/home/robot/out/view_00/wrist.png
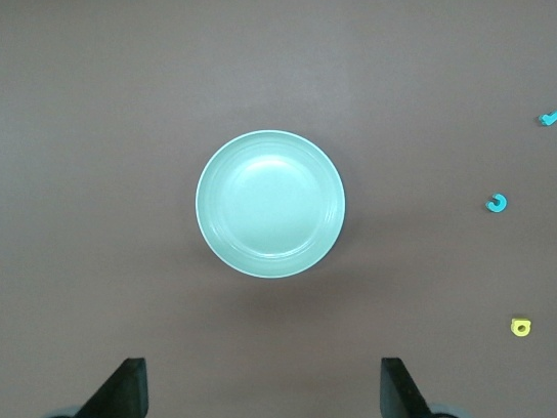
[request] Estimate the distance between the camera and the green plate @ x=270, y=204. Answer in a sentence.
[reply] The camera is separated from the green plate @ x=270, y=204 by 0.545 m.
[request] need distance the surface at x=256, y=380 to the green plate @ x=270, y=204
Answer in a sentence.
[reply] Taking depth into account, the surface at x=256, y=380 and the green plate @ x=270, y=204 are 0.266 m apart.
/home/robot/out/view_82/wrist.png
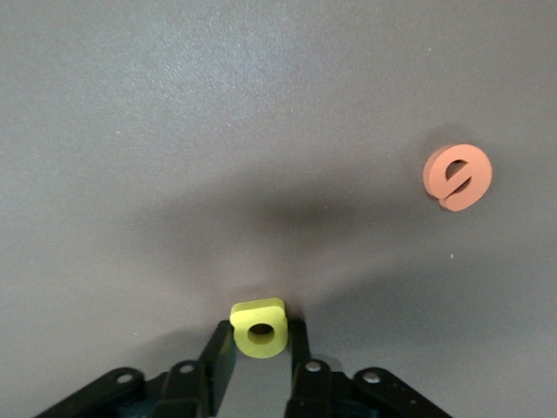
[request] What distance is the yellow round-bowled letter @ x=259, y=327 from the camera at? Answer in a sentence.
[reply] Relative to the camera, the yellow round-bowled letter @ x=259, y=327 sits at a depth of 0.157 m.
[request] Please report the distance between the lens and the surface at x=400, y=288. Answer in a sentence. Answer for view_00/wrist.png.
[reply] Seen from the camera, the surface at x=400, y=288 lies at a depth of 0.561 m.
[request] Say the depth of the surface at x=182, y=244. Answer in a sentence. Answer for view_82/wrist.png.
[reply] As far as I can tell, the surface at x=182, y=244 is 0.147 m from the camera.
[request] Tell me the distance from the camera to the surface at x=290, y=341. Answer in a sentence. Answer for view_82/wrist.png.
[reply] The distance from the camera to the surface at x=290, y=341 comes out to 0.144 m.
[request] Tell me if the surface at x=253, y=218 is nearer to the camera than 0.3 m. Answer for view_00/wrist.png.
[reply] no
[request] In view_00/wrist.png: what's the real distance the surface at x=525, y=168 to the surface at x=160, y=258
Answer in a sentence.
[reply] The real-world distance between the surface at x=525, y=168 and the surface at x=160, y=258 is approximately 0.524 m.
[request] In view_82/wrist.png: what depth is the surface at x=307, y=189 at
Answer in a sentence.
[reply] Measured from the camera, the surface at x=307, y=189 is 0.143 m away.
